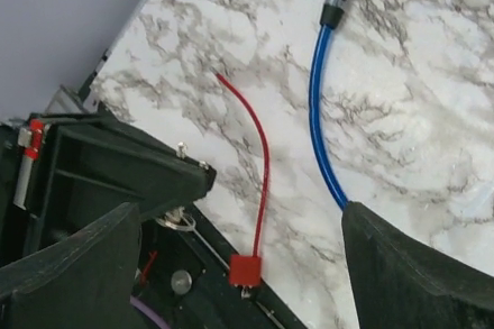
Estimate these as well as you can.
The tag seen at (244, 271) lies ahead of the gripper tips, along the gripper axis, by 13.0 centimetres.
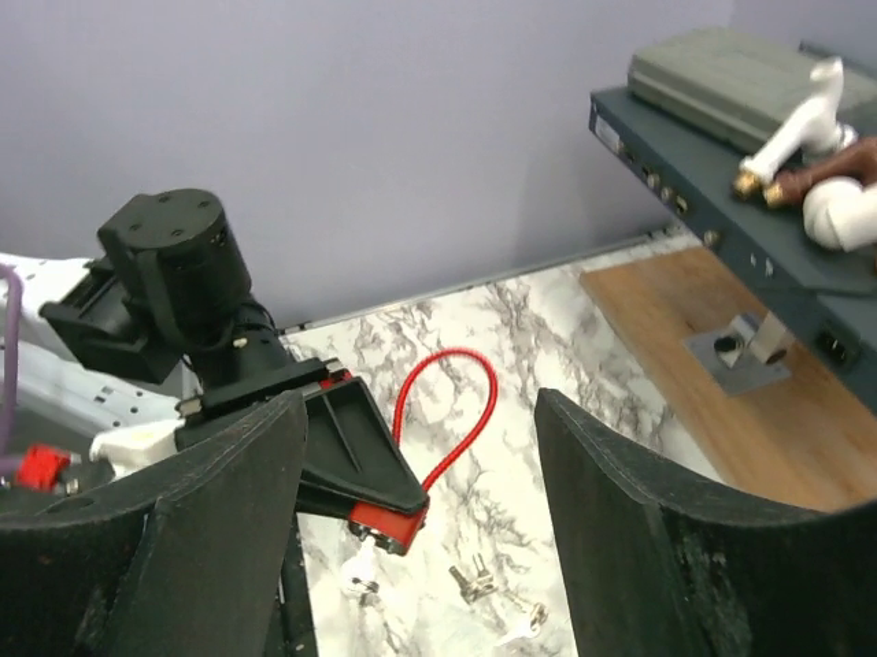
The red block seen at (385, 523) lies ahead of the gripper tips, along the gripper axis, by 1.8 centimetres.
